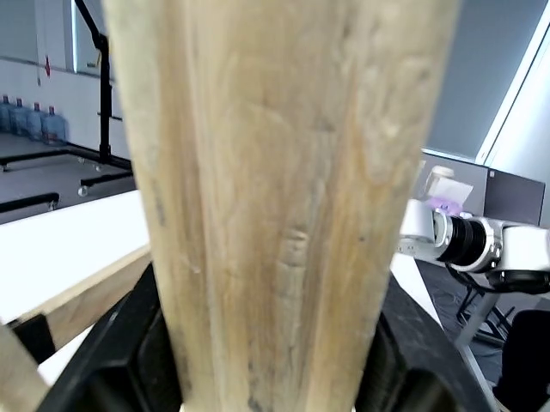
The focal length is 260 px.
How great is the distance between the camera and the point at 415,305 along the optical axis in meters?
0.063

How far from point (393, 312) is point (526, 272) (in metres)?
0.366

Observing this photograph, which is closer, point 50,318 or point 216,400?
point 216,400

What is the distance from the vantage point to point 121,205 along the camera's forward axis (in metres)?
0.575

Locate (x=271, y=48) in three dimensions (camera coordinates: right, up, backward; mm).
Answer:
(0, 25, -37)

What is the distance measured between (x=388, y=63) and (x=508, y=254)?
1.291 feet

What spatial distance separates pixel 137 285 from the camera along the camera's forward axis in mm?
66

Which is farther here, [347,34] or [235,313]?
[235,313]

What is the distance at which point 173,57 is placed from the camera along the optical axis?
39mm

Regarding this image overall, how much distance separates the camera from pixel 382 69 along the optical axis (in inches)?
1.47

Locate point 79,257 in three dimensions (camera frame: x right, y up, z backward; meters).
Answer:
(-0.285, -0.048, -0.382)

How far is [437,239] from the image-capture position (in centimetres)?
31.9

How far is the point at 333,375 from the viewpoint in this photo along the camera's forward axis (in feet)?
0.198

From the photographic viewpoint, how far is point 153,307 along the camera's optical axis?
6.0cm

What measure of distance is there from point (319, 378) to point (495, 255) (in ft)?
1.204

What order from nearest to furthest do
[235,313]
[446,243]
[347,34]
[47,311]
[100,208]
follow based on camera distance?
[347,34]
[235,313]
[47,311]
[446,243]
[100,208]

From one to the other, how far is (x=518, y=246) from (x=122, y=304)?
42.0 centimetres

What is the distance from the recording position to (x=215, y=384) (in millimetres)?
64

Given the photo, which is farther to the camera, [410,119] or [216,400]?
[216,400]

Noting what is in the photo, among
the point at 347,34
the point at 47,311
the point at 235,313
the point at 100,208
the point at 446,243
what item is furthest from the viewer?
the point at 100,208

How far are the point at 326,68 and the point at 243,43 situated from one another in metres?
0.012

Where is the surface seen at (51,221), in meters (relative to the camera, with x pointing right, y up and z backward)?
(-0.388, 0.007, -0.455)

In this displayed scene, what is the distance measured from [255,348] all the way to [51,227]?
1.736ft
